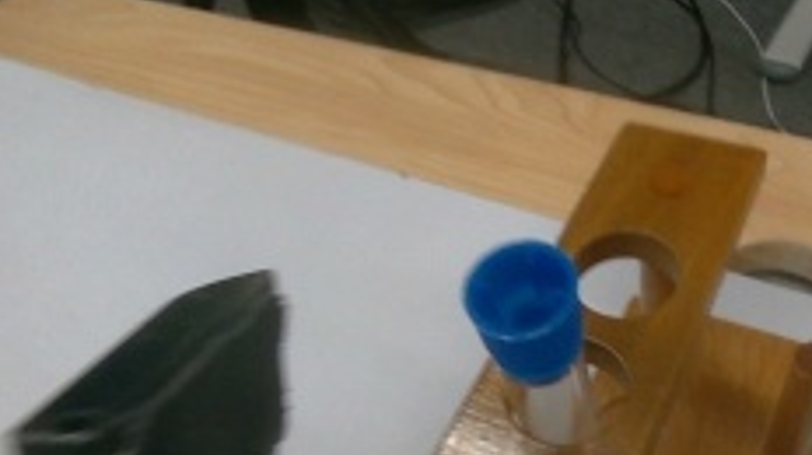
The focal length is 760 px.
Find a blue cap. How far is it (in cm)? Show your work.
Position in the image: (526, 313)
Opposite edges: (515, 242), (532, 381)
Apparent size = sqrt((532 - 515)^2 + (381 - 242)^2) = 140 px
Real size ≈ 2.0 cm
Depth = focal length * real size / apparent size = 760 * 2.0 / 140 = 10.9 cm
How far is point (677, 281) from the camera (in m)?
0.154
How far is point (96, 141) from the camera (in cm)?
36.1
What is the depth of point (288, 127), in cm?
38.1
